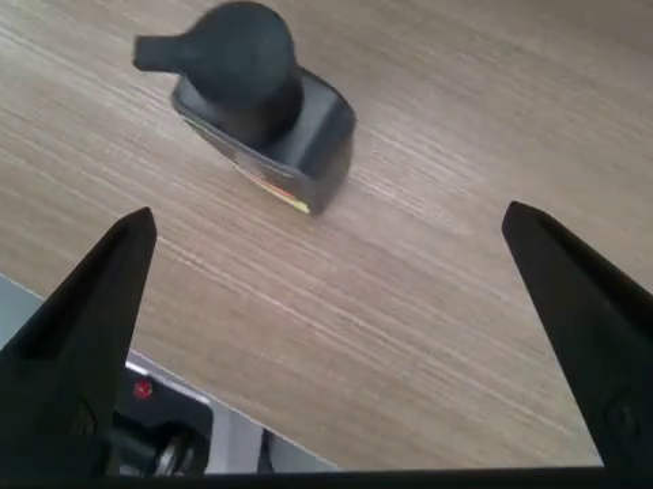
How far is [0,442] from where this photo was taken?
57mm

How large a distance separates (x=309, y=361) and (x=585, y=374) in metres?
0.168

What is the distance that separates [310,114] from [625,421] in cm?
11.2

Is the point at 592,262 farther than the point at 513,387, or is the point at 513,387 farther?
the point at 513,387

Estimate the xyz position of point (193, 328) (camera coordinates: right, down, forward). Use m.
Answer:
(-0.075, 0.047, 0.245)

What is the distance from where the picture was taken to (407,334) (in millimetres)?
242

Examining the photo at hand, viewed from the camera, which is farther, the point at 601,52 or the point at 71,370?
the point at 601,52

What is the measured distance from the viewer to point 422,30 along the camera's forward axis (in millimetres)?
253

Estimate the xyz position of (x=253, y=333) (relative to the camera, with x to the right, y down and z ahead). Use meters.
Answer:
(-0.041, 0.049, 0.244)

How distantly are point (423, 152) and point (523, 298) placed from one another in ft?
0.307

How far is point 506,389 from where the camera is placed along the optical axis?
0.785ft

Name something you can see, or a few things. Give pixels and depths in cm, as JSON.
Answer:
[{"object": "dark bottle", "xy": [260, 116], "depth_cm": 12.3}]

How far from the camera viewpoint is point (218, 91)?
0.113 m

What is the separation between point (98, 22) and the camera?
260mm

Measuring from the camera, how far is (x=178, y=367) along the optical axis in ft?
0.802

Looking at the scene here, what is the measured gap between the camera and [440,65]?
25.1 cm

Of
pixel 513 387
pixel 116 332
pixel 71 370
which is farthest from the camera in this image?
pixel 513 387

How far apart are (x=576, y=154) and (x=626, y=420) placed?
201 mm
